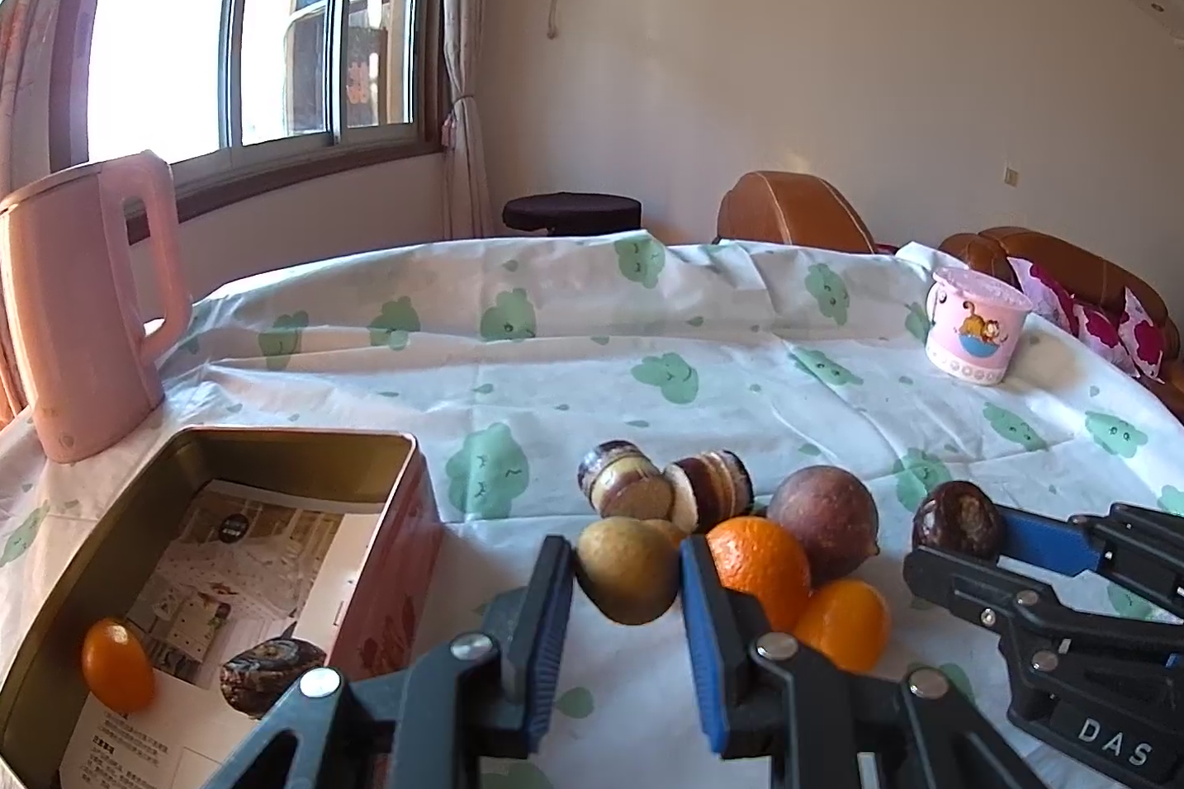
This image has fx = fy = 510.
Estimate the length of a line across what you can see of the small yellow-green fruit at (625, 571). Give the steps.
Physical size ~ 2.5 cm
Edge pixels: (618, 623), (634, 517)
Apparent size = sqrt((634 - 618)**2 + (623 - 517)**2) = 107 px
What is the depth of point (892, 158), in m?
2.02
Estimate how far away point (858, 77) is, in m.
1.83
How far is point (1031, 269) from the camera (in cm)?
170.9
